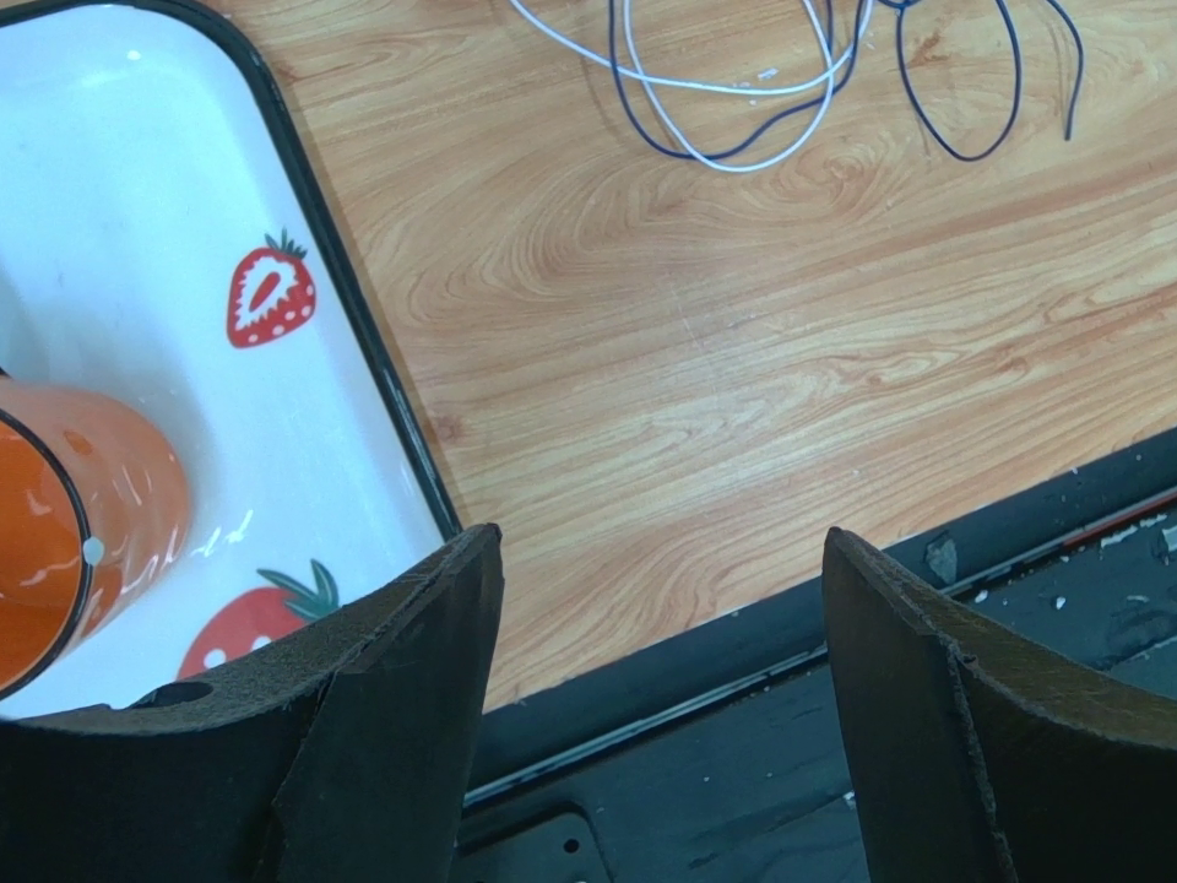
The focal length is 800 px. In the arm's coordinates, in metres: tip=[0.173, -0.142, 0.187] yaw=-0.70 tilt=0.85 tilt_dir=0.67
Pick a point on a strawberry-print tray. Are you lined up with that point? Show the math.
Strawberry-print tray: pixel (110, 240)
Where the gripper would land, going straight down: (565, 474)
Gap right in the picture ≈ -0.161 m
Gap up in the picture ≈ 0.084 m
Picture right, in the arm's axes = (cos(yaw), sin(yaw)) = (cos(-0.70), sin(-0.70)) = (0.765, -0.644)
Picture up, in the arm's axes = (-sin(yaw), cos(yaw)) = (0.644, 0.765)
Move = gap right × picture right + gap up × picture up = -0.161 × (0.765, -0.644) + 0.084 × (0.644, 0.765) = (-0.069, 0.168) m
Goal = tip + move = (0.173, -0.142) + (-0.069, 0.168) = (0.104, 0.026) m
Length of the move = √((-0.069)² + 0.168²) = 0.182 m
Lined up (within 0.02 m)? 0.182 ≥ 0.02, so no
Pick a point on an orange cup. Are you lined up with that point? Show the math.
Orange cup: pixel (0, 552)
Where the gripper would land, going straight down: (565, 474)
Gap right in the picture ≈ -0.196 m
Gap up in the picture ≈ -0.025 m
Picture right, in the arm's axes = (cos(yaw), sin(yaw)) = (cos(-0.70), sin(-0.70)) = (0.765, -0.644)
Picture up, in the arm's axes = (-sin(yaw), cos(yaw)) = (0.644, 0.765)
Move = gap right × picture right + gap up × picture up = -0.196 × (0.765, -0.644) + (-0.025) × (0.644, 0.765) = (-0.166, 0.107) m
Goal = tip + move = (0.173, -0.142) + (-0.166, 0.107) = (0.007, -0.035) m
Length of the move = √((-0.166)² + 0.107²) = 0.197 m
Lined up (within 0.02 m)? 0.197 ≥ 0.02, so no
